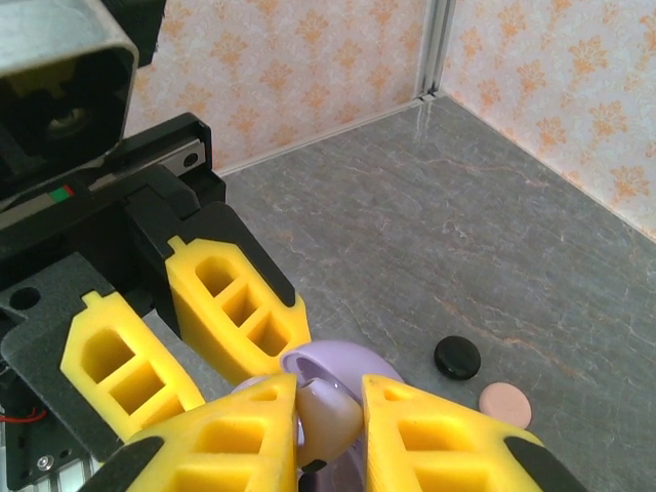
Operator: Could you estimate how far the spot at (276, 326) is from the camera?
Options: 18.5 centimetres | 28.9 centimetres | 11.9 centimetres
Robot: 11.9 centimetres
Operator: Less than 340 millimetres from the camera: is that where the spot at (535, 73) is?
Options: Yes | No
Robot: No
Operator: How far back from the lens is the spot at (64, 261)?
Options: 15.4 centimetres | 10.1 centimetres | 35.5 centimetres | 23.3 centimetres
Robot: 10.1 centimetres
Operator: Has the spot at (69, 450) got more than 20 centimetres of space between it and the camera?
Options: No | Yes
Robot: Yes
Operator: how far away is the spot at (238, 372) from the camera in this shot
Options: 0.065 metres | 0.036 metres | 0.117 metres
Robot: 0.117 metres
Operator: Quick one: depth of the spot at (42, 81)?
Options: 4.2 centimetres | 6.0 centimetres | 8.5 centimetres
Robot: 6.0 centimetres
